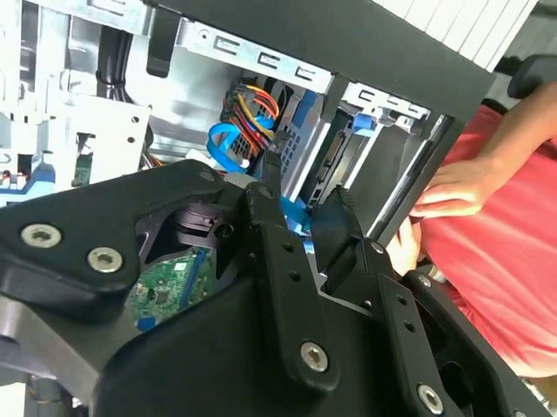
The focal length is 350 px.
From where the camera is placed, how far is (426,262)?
36.83 inches

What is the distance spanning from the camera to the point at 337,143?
0.778 feet

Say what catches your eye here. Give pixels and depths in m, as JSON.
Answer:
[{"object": "bare metal bracket", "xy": [105, 130], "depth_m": 0.153}]

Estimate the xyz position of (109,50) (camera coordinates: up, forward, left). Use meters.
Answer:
(0.071, 0.154, 0.076)

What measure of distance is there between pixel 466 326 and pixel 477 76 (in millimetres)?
198

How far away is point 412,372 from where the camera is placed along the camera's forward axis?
0.225 feet

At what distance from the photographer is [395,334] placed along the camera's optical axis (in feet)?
0.26

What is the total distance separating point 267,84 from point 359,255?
0.22m

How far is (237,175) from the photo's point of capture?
13.0 cm

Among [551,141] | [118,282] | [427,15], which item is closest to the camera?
[118,282]

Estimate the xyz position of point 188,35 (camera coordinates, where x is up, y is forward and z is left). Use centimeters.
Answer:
(7.0, 14.0, 3.6)

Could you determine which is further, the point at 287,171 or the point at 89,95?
the point at 287,171

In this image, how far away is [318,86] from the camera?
0.18 m

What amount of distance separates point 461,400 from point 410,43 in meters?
0.18

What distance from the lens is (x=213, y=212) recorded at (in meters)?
0.11

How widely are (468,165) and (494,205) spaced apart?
191mm

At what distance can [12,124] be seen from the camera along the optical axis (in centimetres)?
13.2

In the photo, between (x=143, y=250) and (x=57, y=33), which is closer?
(x=143, y=250)
